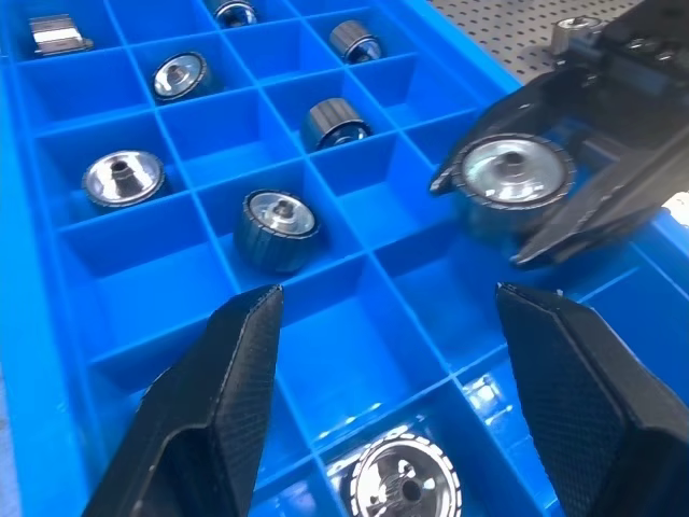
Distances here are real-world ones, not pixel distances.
The estimated distance from the spot at pixel (495, 115) to the spot at pixel (32, 400) is 18 cm.
Comparing the spot at pixel (190, 88) and the spot at pixel (498, 31), the smaller distance from the camera belongs to the spot at pixel (190, 88).
Relative to the camera, the spot at pixel (516, 224) sits at a depth of 13 cm.
Measured from the camera, the spot at pixel (183, 276) is 19 cm away.
